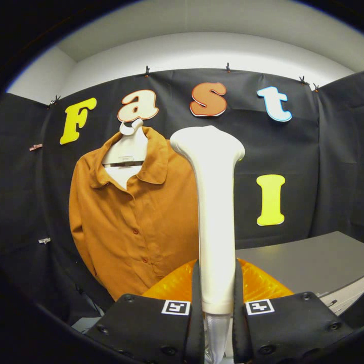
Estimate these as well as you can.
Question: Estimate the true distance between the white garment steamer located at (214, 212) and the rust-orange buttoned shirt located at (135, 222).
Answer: 31.6 centimeters.

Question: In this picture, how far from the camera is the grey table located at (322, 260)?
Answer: 28.2 centimeters.

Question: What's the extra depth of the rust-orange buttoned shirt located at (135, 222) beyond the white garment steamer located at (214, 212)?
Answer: 26.9 centimeters.

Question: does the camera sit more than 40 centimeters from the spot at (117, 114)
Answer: Yep.

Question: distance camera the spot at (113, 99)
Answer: 80.4 centimeters.

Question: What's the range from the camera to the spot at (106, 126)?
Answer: 80.4 centimeters.

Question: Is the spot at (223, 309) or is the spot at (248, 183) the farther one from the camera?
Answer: The spot at (248, 183).

